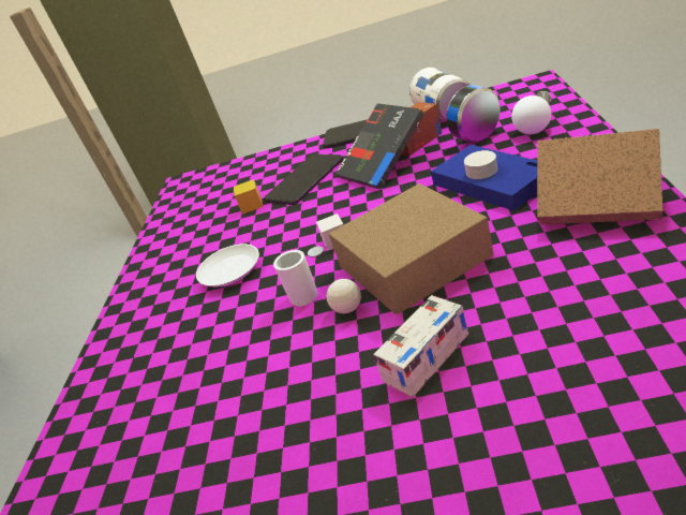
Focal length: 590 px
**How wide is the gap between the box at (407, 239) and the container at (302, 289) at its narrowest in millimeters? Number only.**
43

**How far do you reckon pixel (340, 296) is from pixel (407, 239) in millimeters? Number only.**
101

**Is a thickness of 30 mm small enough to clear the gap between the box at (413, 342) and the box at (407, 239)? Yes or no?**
yes

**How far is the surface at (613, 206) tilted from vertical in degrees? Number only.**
51

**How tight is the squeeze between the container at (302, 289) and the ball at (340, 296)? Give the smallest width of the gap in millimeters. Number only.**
33

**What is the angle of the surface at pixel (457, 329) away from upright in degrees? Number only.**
0

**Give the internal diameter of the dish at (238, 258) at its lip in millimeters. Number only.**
90

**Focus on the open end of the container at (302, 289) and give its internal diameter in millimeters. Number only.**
31

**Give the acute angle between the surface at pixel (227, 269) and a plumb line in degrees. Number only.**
90

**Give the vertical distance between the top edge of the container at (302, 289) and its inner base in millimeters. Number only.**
56

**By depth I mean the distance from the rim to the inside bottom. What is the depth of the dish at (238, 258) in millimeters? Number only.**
11

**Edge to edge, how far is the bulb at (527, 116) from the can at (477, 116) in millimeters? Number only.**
22

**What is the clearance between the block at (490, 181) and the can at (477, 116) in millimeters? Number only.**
29

